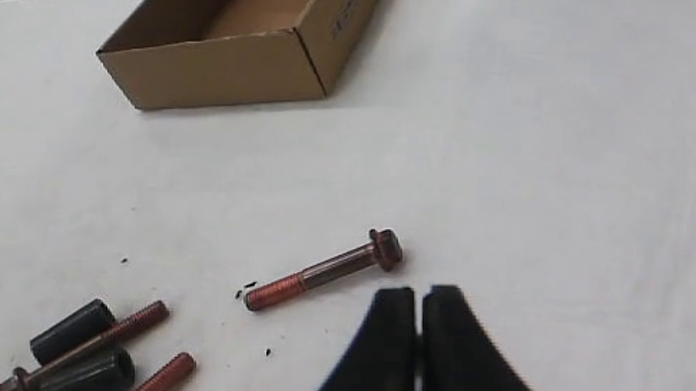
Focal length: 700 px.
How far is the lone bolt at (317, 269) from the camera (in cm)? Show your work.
Real span ≈ 7.8 cm
Edge pixels: (245, 292), (398, 244)
Span in pixels = √((398 - 245)² + (292 - 244)²) = 160 px
Distance = focal length · real span / span in pixels = 700 · 7.8 / 160 = 34.1 cm
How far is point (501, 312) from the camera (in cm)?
28.4
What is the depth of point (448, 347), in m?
0.10
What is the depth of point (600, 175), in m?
0.33
